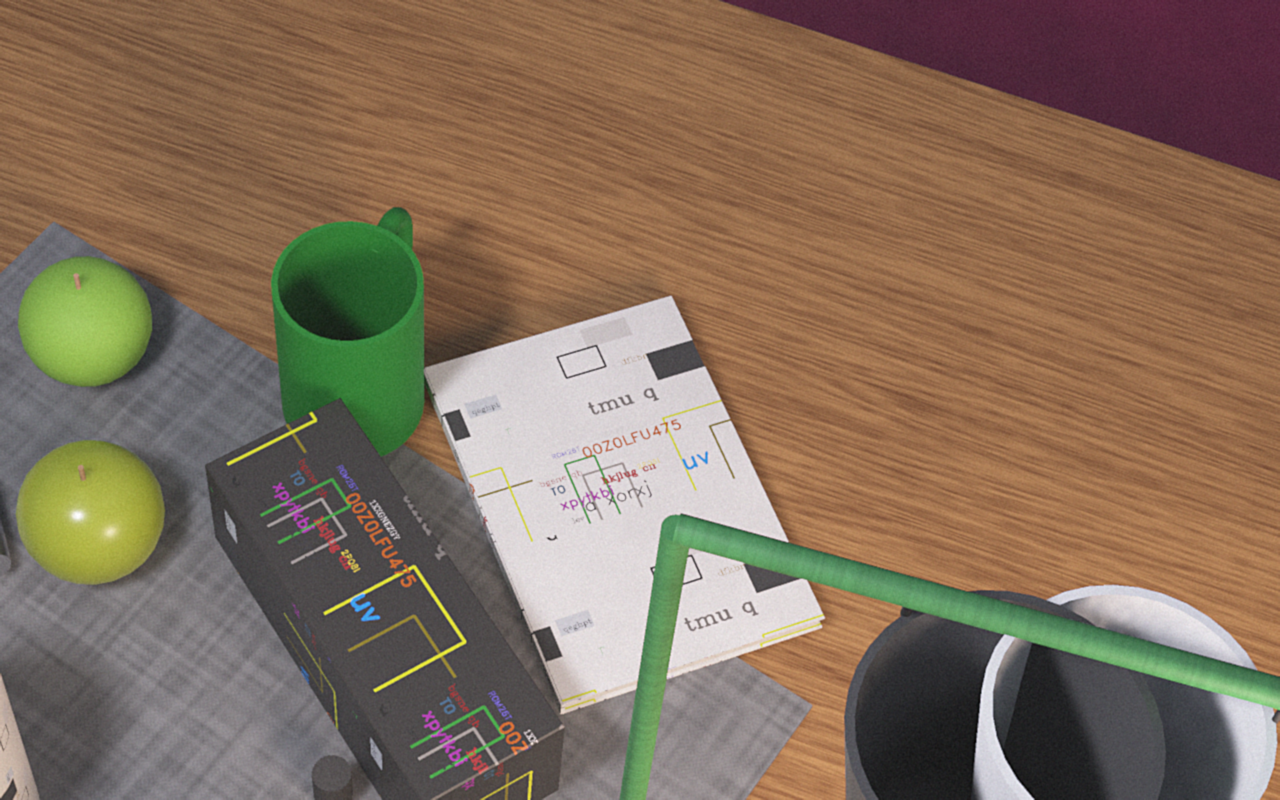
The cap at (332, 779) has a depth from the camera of 1.17m.
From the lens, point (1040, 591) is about 1.28m away.
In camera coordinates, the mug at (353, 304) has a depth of 1.29m.
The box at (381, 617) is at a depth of 1.16m.
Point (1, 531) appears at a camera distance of 1.23m.
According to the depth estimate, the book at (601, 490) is 1.27m from the camera.
